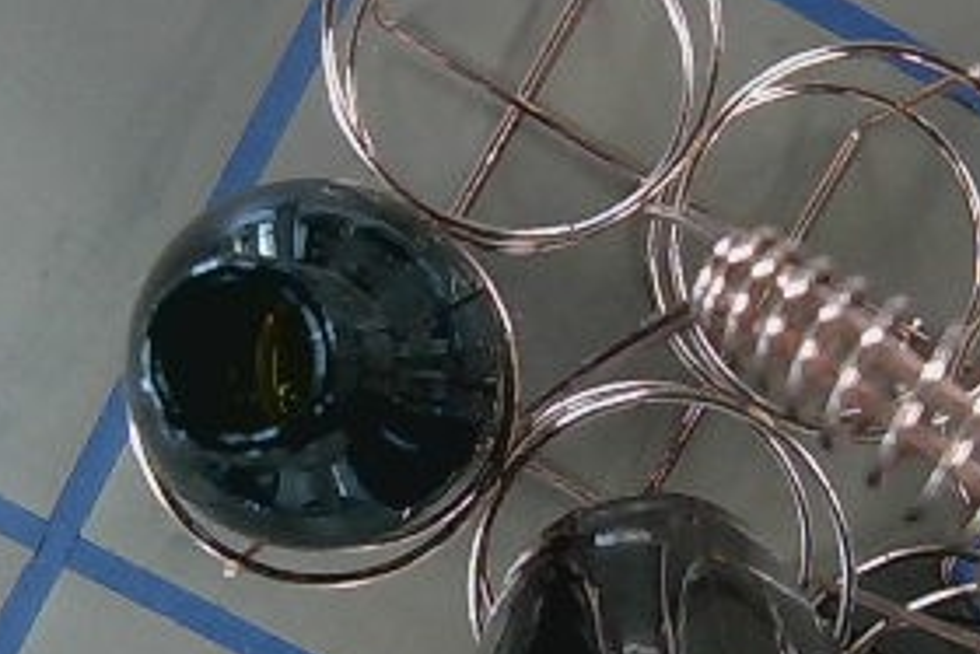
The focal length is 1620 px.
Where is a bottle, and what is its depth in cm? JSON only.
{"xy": [320, 382], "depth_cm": 21.5}
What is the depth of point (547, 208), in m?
0.463
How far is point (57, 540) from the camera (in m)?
0.467
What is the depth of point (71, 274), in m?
0.460
